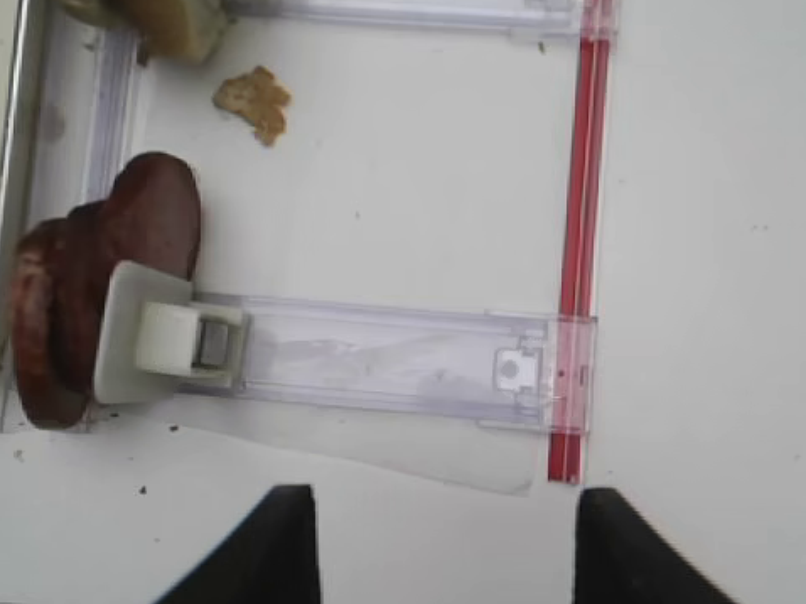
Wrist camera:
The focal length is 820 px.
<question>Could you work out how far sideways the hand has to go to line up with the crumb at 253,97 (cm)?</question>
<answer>That's 6.5 cm left.</answer>
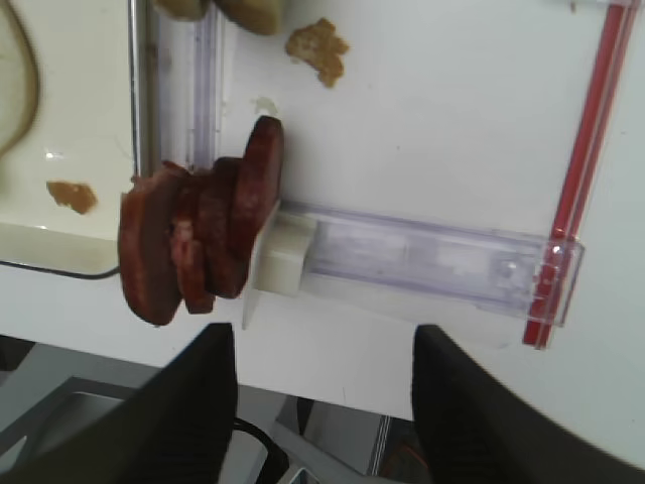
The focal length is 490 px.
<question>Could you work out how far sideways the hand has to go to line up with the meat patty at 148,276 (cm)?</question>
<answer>That's 6.2 cm left.</answer>
